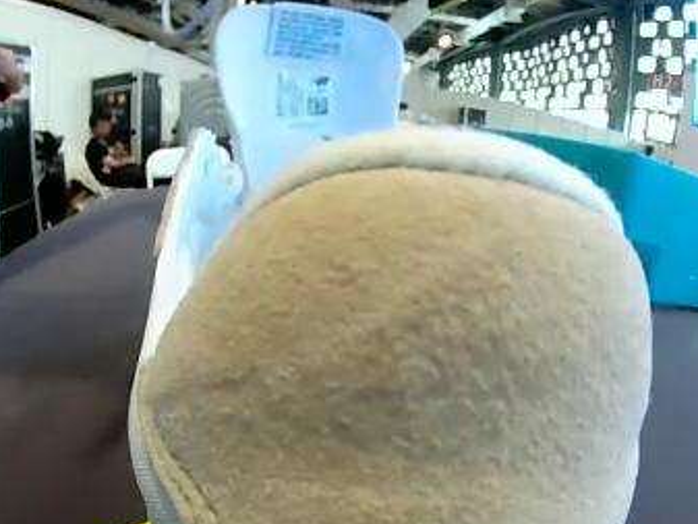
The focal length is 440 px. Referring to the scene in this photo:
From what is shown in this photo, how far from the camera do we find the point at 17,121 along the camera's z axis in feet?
7.29

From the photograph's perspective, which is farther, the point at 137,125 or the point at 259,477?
the point at 137,125

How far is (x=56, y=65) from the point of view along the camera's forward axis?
3170mm

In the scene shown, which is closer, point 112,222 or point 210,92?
point 112,222

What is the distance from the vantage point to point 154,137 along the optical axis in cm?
445.1

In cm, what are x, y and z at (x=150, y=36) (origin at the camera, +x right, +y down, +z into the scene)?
(-254.1, -313.3, 480.9)

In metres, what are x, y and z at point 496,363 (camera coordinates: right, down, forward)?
(0.016, 0.010, 0.044)

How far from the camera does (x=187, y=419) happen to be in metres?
0.05

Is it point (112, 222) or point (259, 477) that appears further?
point (112, 222)

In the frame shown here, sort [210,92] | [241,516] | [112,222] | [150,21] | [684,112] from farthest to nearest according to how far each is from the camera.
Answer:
1. [150,21]
2. [684,112]
3. [210,92]
4. [112,222]
5. [241,516]

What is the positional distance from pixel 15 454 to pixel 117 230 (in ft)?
1.34

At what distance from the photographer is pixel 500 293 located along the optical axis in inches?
1.78

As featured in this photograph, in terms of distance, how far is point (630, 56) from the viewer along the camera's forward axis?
4.69 meters

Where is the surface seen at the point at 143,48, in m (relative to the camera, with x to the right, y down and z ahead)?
(-2.602, -2.944, 4.803)

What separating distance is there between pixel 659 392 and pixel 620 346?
0.776 feet

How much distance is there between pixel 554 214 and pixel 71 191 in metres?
4.17

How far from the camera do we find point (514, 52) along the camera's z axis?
6.11 m

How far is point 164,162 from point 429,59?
18.029 ft

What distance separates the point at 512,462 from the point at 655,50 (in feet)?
21.77

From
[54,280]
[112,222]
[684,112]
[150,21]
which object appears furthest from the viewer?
[150,21]

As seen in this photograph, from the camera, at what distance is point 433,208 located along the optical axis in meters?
0.05

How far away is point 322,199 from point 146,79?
5.26m

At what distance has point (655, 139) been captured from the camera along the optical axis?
459.1cm
